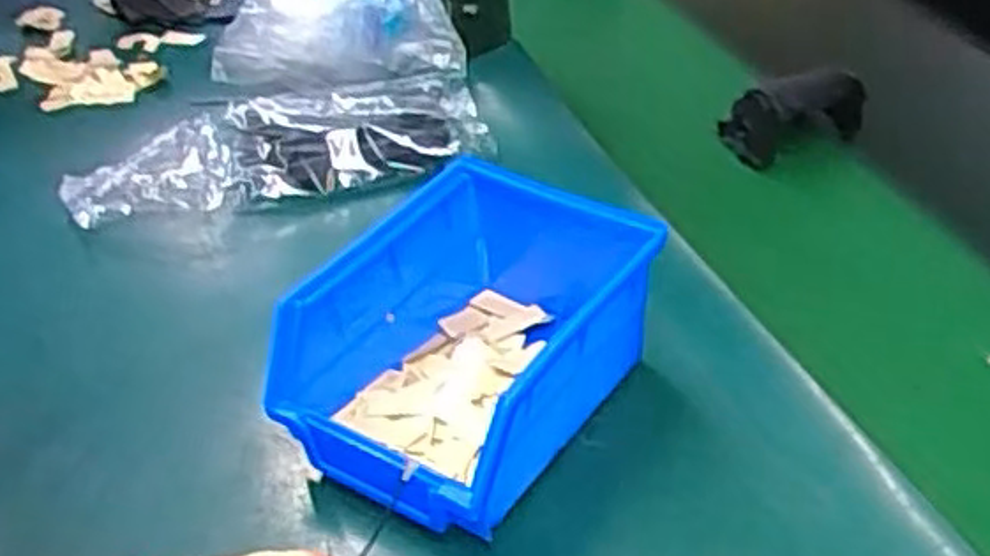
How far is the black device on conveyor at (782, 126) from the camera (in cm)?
62.5
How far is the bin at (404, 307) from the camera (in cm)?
45.4
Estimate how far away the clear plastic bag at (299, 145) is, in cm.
60.1
